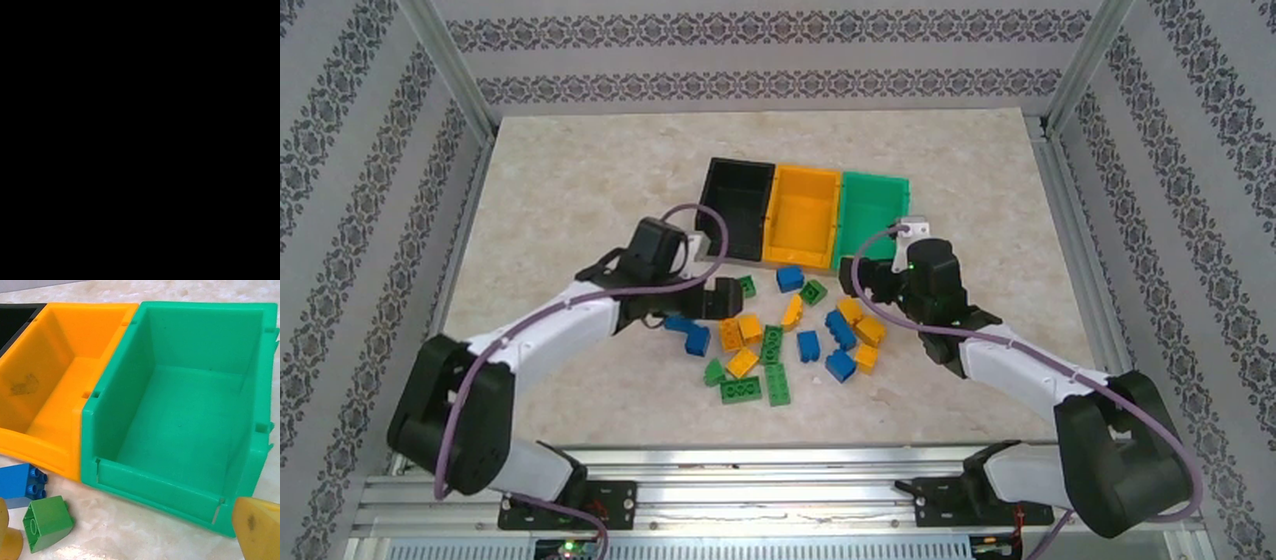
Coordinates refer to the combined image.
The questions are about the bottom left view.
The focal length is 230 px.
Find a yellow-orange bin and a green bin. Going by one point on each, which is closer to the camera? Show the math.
Yellow-orange bin: at (50, 379), depth: about 29.3 cm
Green bin: at (183, 396), depth: about 24.9 cm
Comparison: 24.9 < 29.3
Closer to the camera: green bin
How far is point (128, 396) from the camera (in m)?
0.22
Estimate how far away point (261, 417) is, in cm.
13.7
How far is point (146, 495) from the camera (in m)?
0.17
